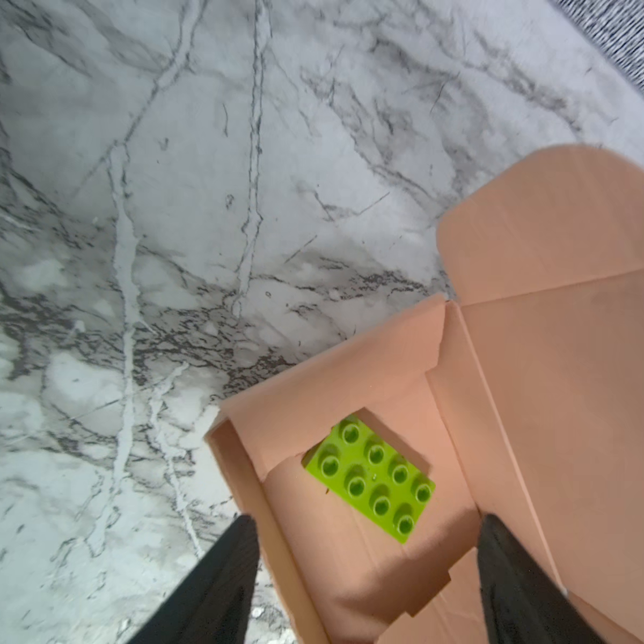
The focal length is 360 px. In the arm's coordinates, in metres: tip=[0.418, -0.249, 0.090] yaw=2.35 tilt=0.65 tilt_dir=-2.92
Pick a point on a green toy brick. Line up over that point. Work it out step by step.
Green toy brick: pixel (351, 461)
Going straight down, the gripper lands at: (298, 461)
Gap right in the image ≈ 0.024 m
Gap up in the image ≈ -0.001 m
Image right, in the arm's axes = (cos(yaw), sin(yaw)) = (cos(2.35), sin(2.35)) = (-0.703, 0.711)
Image up, in the arm's axes = (-sin(yaw), cos(yaw)) = (-0.711, -0.703)
Move = gap right · image right + gap up · image up = 0.024 · (-0.703, 0.711) + (-0.001) · (-0.711, -0.703) = (-0.016, 0.018) m
New position = tip + move = (0.418, -0.249) + (-0.016, 0.018) = (0.402, -0.231) m
Distance to move = √((-0.016)² + 0.018²) = 0.024 m
Lined up before the move (within 0.02 m)? 0.024 ≥ 0.02, so no
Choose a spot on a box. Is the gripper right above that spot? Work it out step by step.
Box: pixel (627, 399)
Going straight down, the gripper lands at: (298, 461)
Gap right in the image ≈ 0.073 m
Gap up in the image ≈ 0.032 m
Image right, in the arm's axes = (cos(yaw), sin(yaw)) = (cos(2.35), sin(2.35)) = (-0.703, 0.711)
Image up, in the arm's axes = (-sin(yaw), cos(yaw)) = (-0.711, -0.703)
Move = gap right · image right + gap up · image up = 0.073 · (-0.703, 0.711) + 0.032 · (-0.711, -0.703) = (-0.074, 0.029) m
New position = tip + move = (0.418, -0.249) + (-0.074, 0.029) = (0.344, -0.220) m
Distance to move = √((-0.074)² + 0.029²) = 0.079 m
Lined up (within 0.02 m)? 0.079 ≥ 0.02, so no
